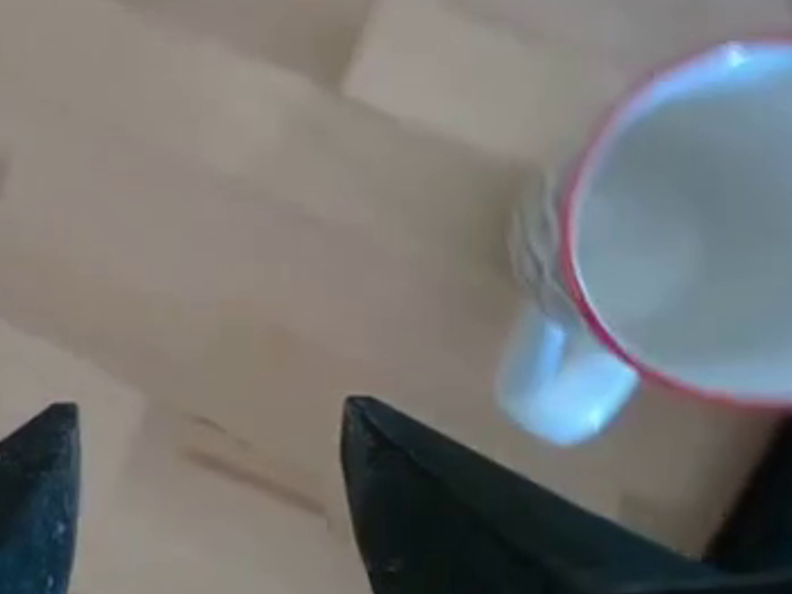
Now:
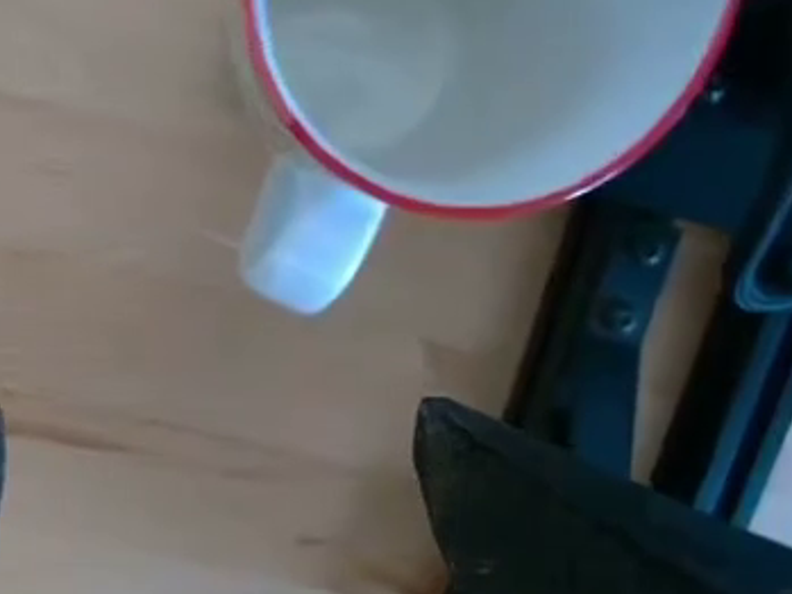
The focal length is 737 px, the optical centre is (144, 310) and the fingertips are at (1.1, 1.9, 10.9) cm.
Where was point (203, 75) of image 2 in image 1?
[476, 236]
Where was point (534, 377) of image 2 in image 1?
[730, 540]
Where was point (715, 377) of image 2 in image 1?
out of view
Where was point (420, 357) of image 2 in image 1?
[621, 501]
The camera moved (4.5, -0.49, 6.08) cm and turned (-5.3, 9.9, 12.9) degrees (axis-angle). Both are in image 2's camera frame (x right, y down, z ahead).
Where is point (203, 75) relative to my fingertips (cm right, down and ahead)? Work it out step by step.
Same point in image 1: (476, 236)
Lens distortion: small
Corrected for the turn = (476, 236) rotated by (5.3, -9.9, -12.9) degrees = (307, 117)
Parallax in x = 307 - 203 = 104 px
Pixels from centre = 307 - 144 = 163 px
Depth = (focal length * move right - pixels from centre * move ahead) / parallax = (737 * 4.5 - 163 * 6.08) / 104 = (3316.5 - 991.04) / 104 = 2325.46 / 104 = 22.4 cm
Right of the camera = (x - centre x) * depth / focal length = (203 - 144) * 22.4 / 737 = 1.8 cm
Down from the camera = (y - centre y) * depth / focal length = (75 - 310) * 22.4 / 737 = -7.1 cm
Offset = (right, down, depth) - fingertips = (1.8, -7.1, 22.4) - (1.1, 1.9, 10.9) = (0.7, -9.0, 11.5) cm
Between the fingers? no
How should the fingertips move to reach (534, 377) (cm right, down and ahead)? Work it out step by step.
Same point in image 1: (730, 540)
Lens distortion: small, but the parallax is too slight for a reliable depth
Depth ~ 23.2 cm
Right of the camera = (x - centre x) * depth / focal length = (534 - 144) * 23.2 / 737 = 12.3 cm
Down from the camera = (y - centre y) * depth / focal length = (377 - 310) * 23.2 / 737 = 2.1 cm
Offset = (right, down, depth) - fingertips = (12.3, 2.1, 23.2) - (1.1, 1.9, 10.9) = (11.2, 0.2, 12.3) cm
Between the fingers? no
